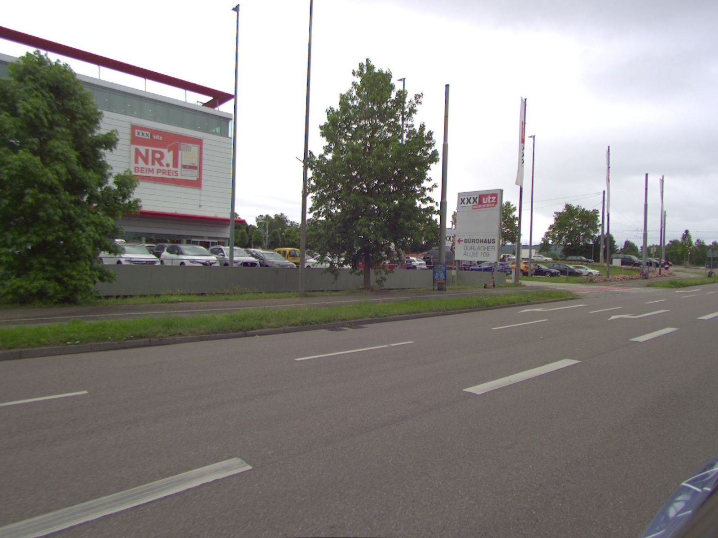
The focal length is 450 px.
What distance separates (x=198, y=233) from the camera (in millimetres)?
74099

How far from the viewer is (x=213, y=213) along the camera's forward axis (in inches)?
2986

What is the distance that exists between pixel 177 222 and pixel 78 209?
64.1 metres

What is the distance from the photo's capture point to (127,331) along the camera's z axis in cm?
830

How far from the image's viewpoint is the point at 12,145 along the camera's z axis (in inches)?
431

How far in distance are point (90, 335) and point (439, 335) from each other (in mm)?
6968

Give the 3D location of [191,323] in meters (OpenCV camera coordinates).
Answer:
(-3.63, 1.13, 9.49)

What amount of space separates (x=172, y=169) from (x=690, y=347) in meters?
73.9

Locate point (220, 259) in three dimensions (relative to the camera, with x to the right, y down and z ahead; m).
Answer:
(-7.61, -0.49, 24.05)

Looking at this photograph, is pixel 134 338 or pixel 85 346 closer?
pixel 85 346

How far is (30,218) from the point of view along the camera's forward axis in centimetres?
1158

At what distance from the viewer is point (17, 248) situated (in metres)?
10.7

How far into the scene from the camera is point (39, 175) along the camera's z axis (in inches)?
395

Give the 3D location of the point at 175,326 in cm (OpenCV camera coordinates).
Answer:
(-379, 114, 904)

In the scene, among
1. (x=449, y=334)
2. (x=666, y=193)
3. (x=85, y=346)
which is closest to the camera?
(x=85, y=346)

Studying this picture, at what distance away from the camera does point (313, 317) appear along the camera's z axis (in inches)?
436

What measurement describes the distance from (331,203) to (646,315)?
1279cm

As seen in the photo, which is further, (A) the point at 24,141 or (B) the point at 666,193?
(B) the point at 666,193

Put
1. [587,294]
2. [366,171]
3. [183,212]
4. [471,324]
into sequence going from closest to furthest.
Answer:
[471,324], [366,171], [587,294], [183,212]

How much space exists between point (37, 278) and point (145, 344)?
5.35 m

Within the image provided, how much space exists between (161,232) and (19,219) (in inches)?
2438

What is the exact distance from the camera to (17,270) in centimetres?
1154

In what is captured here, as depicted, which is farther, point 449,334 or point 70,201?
point 70,201
